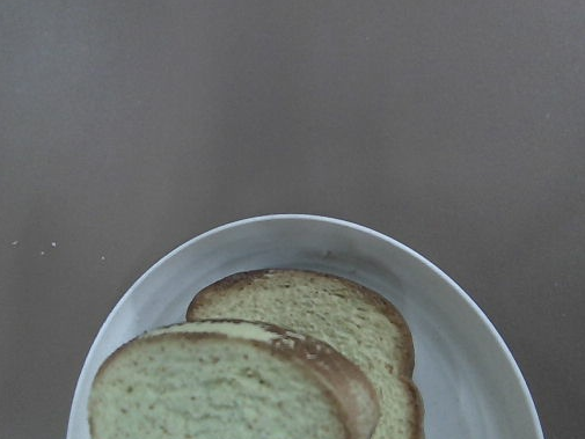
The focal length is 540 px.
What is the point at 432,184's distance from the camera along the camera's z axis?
0.239 metres

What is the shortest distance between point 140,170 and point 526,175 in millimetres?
190

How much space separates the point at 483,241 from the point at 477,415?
0.071m

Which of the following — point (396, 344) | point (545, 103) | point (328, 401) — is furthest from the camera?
point (545, 103)

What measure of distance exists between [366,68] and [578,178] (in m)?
0.107

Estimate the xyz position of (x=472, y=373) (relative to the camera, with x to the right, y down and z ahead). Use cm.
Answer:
(6.8, 5.9, 20.3)

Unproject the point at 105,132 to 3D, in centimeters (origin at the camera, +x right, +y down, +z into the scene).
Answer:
(-10.4, -4.8, 30.0)

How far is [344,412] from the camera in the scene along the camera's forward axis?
0.455 ft

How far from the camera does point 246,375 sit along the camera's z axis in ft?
0.480

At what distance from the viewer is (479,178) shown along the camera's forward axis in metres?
0.233

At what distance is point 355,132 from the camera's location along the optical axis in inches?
10.04

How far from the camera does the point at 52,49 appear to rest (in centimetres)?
32.5

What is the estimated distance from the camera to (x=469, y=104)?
0.792 ft

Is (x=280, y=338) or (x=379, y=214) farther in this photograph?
(x=379, y=214)

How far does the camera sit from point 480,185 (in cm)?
23.2

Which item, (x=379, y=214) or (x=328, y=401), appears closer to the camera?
(x=328, y=401)

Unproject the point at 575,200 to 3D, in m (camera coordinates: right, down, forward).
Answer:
(0.116, -0.008, 0.220)

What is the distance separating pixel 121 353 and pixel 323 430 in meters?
0.066

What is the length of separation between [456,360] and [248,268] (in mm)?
98

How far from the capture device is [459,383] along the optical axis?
0.207 metres

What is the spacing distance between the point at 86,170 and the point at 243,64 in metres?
0.106

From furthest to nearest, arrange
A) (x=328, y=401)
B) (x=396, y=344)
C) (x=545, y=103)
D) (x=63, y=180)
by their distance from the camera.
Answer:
1. (x=63, y=180)
2. (x=545, y=103)
3. (x=396, y=344)
4. (x=328, y=401)

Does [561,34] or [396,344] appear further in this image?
[561,34]
